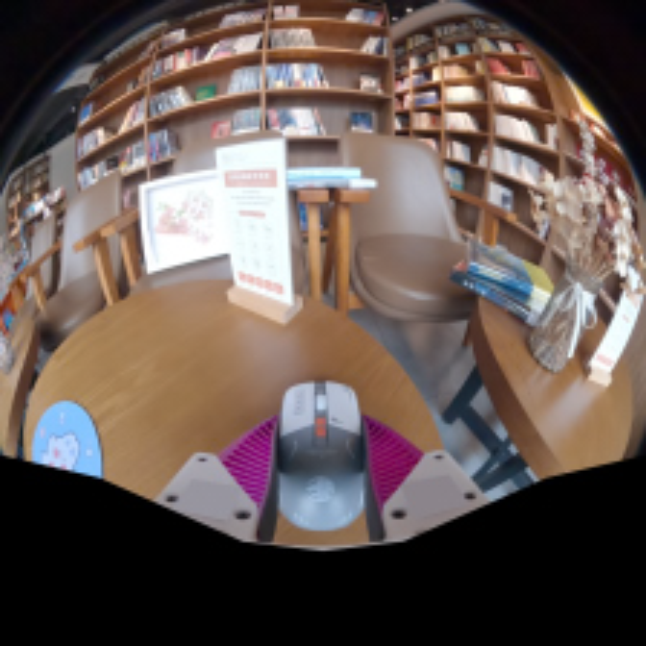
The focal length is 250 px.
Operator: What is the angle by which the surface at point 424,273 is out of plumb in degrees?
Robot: 89
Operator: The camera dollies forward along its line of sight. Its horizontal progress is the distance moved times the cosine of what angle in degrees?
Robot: 40
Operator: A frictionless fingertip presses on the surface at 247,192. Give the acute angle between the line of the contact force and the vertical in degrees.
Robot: 90
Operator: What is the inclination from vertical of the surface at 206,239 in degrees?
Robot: 29
